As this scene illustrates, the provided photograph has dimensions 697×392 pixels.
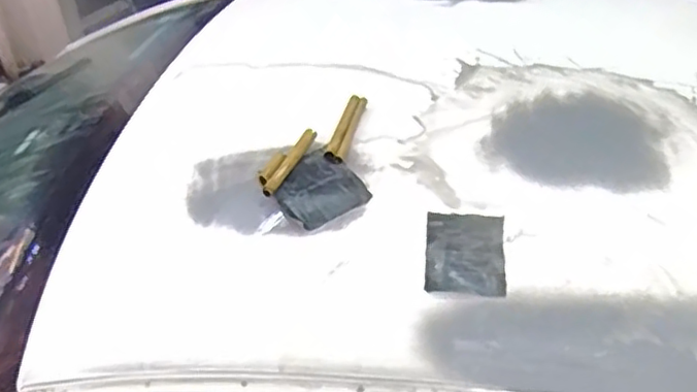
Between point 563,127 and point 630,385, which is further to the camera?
point 563,127

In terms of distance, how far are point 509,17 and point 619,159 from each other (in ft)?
1.304

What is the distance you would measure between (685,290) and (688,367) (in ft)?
0.323

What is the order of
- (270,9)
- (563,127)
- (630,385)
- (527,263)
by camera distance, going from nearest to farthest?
(630,385) → (527,263) → (563,127) → (270,9)

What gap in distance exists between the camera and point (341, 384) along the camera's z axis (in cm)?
72.0

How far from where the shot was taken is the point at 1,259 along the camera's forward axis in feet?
4.015

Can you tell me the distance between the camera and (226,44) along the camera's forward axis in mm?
1254

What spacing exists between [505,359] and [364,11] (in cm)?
74.6

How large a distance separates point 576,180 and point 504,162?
0.311ft

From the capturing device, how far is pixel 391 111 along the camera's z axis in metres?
0.981

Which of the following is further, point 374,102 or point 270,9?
point 270,9

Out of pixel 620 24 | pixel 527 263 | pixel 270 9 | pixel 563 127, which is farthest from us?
pixel 270 9

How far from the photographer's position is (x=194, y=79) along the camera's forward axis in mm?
1142

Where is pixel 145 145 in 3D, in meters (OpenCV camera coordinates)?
(-0.306, -0.075, 1.017)

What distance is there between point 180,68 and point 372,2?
0.373 metres

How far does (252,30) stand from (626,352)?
34.42 inches

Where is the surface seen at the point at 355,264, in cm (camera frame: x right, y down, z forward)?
(0.8, 8.3, 81.3)

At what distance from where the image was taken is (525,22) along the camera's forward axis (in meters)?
1.167

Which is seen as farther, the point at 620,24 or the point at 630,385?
the point at 620,24

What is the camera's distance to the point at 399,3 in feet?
4.102

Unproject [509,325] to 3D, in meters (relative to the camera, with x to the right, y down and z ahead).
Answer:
(0.177, 0.142, 0.741)

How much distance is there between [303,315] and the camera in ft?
2.536

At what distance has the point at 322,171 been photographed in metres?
0.911
